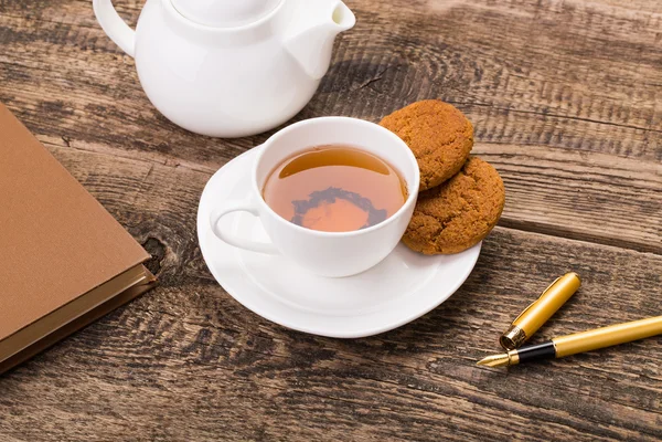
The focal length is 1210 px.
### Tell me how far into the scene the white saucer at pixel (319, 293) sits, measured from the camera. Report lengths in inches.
~26.2 inches

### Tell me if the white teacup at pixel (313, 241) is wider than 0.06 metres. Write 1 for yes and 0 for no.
1

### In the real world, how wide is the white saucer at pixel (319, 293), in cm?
~13.7 centimetres

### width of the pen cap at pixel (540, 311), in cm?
~1.2 centimetres

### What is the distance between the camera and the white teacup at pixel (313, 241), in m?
~0.625 metres

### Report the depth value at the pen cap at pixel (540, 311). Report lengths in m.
~0.664 metres

